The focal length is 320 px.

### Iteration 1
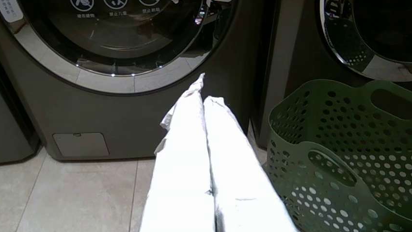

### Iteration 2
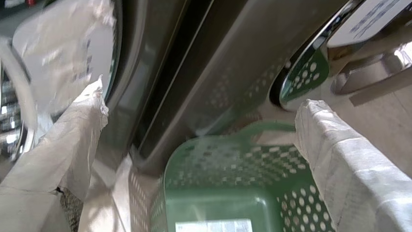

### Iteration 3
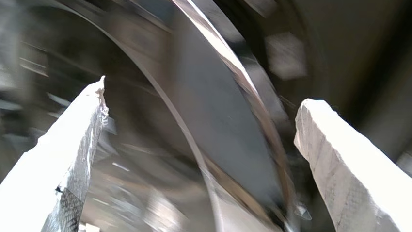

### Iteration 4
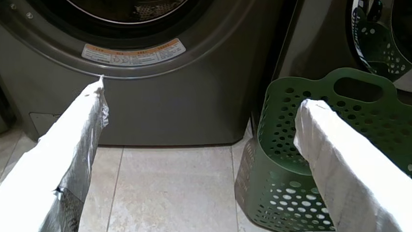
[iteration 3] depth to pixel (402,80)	50 cm.
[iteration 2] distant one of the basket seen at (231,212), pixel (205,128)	The basket seen at (231,212).
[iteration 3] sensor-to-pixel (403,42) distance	46 cm.
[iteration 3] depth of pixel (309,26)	44 cm.
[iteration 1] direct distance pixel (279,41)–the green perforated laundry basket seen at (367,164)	41 cm.
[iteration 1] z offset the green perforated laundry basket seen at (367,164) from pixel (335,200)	22 cm.
